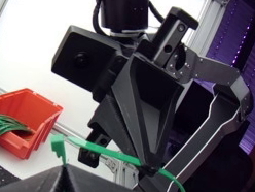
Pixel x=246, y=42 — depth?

99.1 inches

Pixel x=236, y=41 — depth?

101.1 inches

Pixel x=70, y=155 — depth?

28.9 inches

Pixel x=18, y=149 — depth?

20.2 inches

